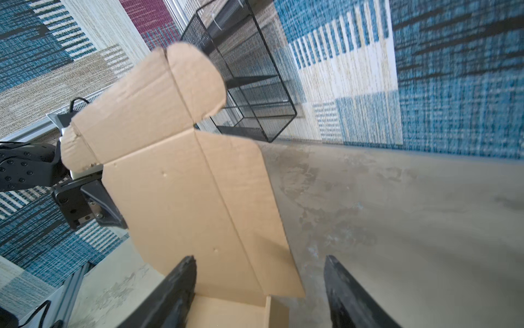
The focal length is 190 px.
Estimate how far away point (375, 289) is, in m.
0.22
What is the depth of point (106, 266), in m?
0.56
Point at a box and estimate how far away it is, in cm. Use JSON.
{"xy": [186, 180], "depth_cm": 14.9}
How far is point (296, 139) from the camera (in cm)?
62.1
